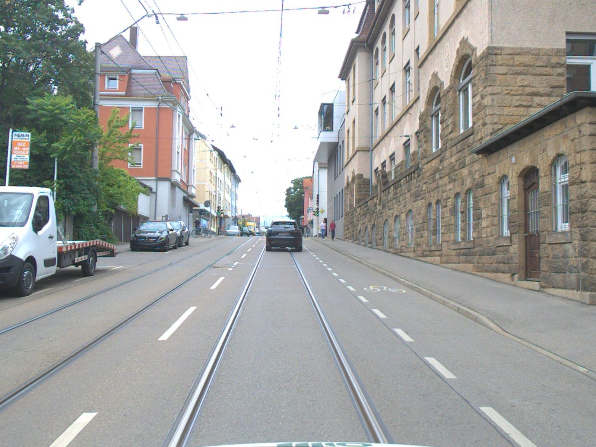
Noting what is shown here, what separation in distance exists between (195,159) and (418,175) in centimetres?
4224

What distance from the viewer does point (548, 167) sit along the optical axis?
1281cm

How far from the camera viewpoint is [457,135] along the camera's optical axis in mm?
19643

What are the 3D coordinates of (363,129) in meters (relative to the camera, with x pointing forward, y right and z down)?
(43.08, 4.70, -6.45)

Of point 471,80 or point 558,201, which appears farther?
point 471,80

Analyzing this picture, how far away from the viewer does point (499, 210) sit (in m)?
15.7

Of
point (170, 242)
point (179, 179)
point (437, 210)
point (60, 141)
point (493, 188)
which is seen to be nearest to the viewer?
point (493, 188)

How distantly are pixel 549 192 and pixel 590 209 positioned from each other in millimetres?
1684

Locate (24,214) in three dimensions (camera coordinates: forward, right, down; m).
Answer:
(13.74, -6.26, -0.19)

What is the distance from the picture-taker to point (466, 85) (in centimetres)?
1918

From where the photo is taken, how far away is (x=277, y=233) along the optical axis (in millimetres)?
31508

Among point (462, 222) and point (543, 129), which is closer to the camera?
point (543, 129)

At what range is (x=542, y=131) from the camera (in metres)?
13.1

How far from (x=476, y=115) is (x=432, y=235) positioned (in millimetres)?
6265

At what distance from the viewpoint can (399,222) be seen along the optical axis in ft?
94.4

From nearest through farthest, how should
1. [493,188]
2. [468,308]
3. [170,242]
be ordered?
[468,308], [493,188], [170,242]

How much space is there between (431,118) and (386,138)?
14.4m

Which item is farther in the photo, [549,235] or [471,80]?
[471,80]

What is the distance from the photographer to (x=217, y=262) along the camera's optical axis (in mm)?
22724

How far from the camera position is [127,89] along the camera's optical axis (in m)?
51.8

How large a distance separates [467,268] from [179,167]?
3981cm

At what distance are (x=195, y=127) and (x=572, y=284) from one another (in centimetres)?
5413

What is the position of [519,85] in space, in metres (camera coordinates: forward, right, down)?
(16.55, 6.07, -3.61)
